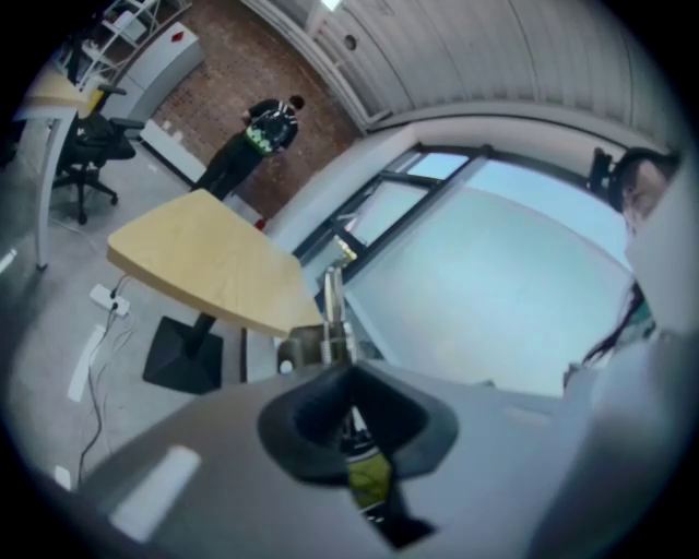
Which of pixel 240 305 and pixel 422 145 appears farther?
pixel 422 145

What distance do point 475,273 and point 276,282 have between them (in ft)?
3.139

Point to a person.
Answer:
[262, 131]

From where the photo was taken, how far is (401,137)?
159.3 centimetres

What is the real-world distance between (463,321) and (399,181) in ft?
4.991

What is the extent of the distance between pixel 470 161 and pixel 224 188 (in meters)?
2.392

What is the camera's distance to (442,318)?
765 millimetres

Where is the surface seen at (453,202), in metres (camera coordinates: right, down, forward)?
(0.786, -0.580, 1.070)

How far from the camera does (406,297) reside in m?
0.944

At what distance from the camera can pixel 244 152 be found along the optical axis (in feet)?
3.992

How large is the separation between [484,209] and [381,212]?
956 millimetres

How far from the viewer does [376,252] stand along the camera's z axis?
45.10 inches

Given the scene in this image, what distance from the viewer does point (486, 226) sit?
2.733 ft

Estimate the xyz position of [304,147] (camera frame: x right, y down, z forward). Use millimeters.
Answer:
(-735, -2082, 2168)

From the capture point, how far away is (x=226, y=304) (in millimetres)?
299

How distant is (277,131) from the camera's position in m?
1.170

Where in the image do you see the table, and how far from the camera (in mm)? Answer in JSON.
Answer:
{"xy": [208, 269], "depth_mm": 316}

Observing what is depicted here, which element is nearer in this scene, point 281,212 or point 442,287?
point 442,287
